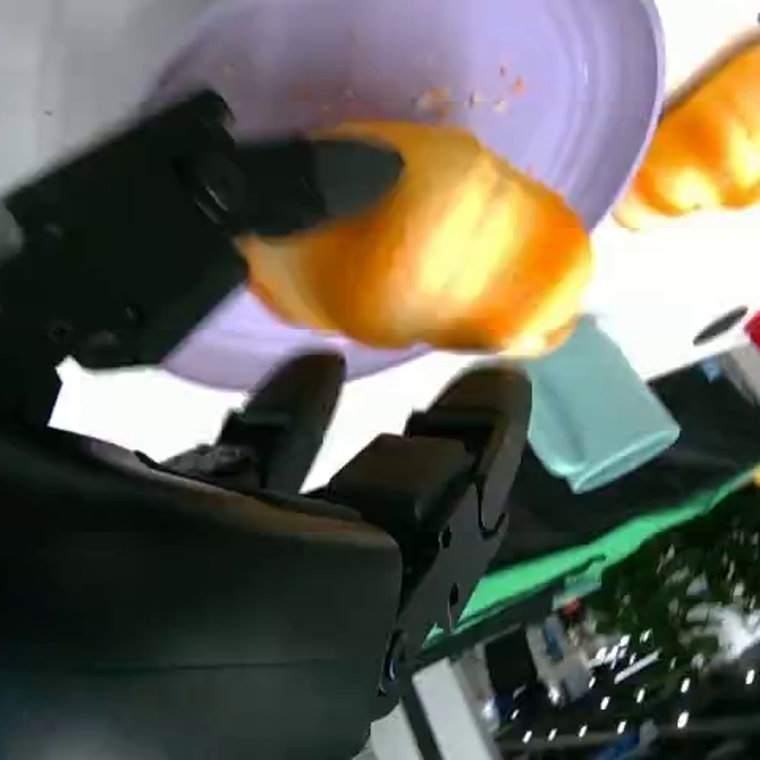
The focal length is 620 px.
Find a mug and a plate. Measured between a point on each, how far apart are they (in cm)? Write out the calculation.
Mug: pixel (592, 418), depth ≈ 38.7 cm
Plate: pixel (539, 62), depth ≈ 19.4 cm
Difference across the image ≈ 14.3 cm
Depth difference = 38.7 − 19.4 = 19.3 cm
Distance = √(difference across the image² + depth difference²) = √(14.3² + 19.3²) = 24.0 cm
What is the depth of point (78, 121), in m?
0.151
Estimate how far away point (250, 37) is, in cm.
14.6
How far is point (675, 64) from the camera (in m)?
0.241
